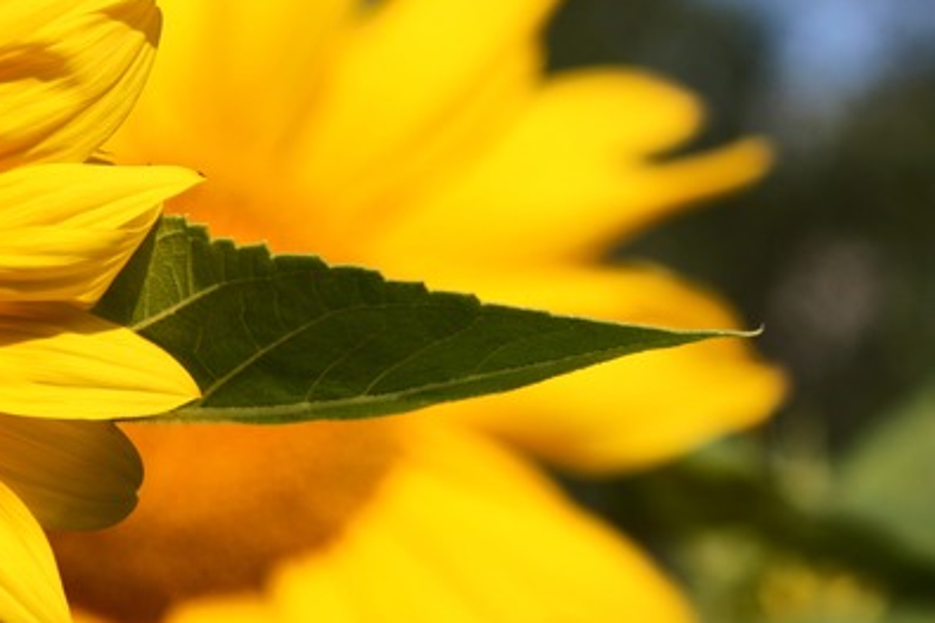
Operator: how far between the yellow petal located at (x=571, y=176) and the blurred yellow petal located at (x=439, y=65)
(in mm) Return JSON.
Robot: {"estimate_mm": 35}
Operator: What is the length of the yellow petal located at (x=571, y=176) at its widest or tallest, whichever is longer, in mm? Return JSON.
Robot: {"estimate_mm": 82}
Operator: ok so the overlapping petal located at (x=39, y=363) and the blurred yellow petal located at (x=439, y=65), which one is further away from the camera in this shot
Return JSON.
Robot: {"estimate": "blurred yellow petal"}
